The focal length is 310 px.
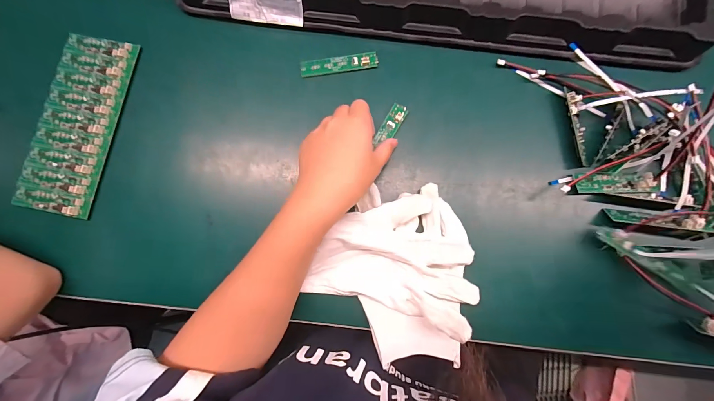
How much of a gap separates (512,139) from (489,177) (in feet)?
0.165

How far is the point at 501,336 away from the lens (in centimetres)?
30.6

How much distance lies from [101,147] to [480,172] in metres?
0.398

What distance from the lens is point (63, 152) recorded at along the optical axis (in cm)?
32.1

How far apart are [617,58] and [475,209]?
217 millimetres

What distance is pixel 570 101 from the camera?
0.310m

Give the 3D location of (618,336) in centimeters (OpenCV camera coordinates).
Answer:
(25.2, 13.2, 29.4)

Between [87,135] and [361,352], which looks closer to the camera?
[361,352]

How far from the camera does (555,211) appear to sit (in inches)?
12.28

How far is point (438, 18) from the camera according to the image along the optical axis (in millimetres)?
316

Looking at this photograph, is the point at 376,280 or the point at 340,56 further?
the point at 340,56

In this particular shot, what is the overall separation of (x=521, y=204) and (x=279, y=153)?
256 mm

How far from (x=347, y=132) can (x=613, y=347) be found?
0.324m

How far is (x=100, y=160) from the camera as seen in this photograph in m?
0.321

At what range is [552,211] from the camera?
12.30 inches

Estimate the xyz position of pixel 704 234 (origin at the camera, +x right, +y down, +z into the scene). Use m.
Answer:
(0.328, 0.032, 0.289)

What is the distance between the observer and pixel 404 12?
0.318m

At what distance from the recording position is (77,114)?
0.326m

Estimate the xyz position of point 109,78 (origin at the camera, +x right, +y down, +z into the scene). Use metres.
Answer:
(-0.267, -0.131, 0.330)

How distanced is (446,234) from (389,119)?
133 millimetres

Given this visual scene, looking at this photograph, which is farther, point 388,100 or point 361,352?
point 388,100
